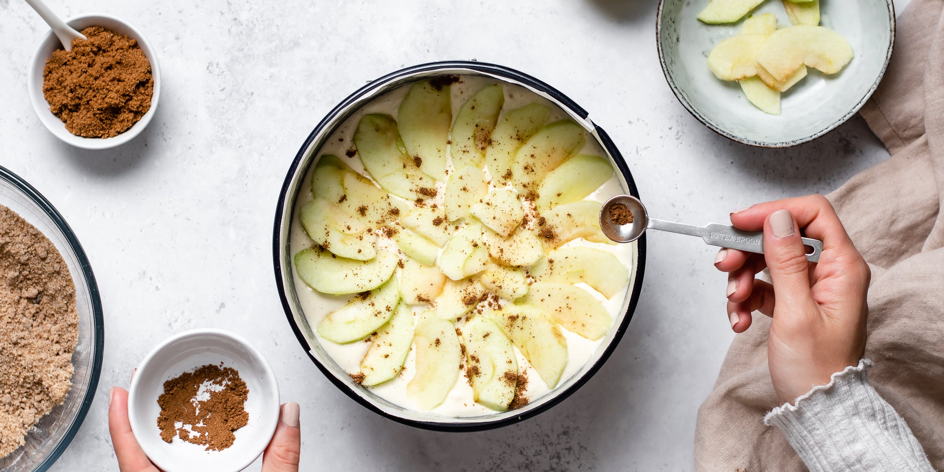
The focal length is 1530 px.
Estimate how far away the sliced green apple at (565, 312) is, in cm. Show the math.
Edges: (532, 284), (609, 329)
Physical span ≈ 6.1 cm
Span in pixels = √((609 − 532)² + (329 − 284)²) = 89 px
Depth = focal length × physical span / span in pixels = 1530 × 6.1 / 89 = 104.9 cm
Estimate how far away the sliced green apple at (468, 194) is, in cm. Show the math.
Edges: (466, 164), (466, 217)
Physical span ≈ 3.6 cm
Span in pixels = 217 − 164 = 53 px
Depth = focal length × physical span / span in pixels = 1530 × 3.6 / 53 = 103.9 cm
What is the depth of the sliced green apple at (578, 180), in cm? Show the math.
Edges: (536, 205), (607, 161)
Physical span ≈ 5.7 cm
Span in pixels = √((607 − 536)² + (205 − 161)²) = 84 px
Depth = focal length × physical span / span in pixels = 1530 × 5.7 / 84 = 103.8 cm
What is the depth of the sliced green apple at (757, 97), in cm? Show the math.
Edges: (738, 80), (780, 112)
Physical span ≈ 3.8 cm
Span in pixels = √((780 − 738)² + (112 − 80)²) = 53 px
Depth = focal length × physical span / span in pixels = 1530 × 3.8 / 53 = 109.7 cm
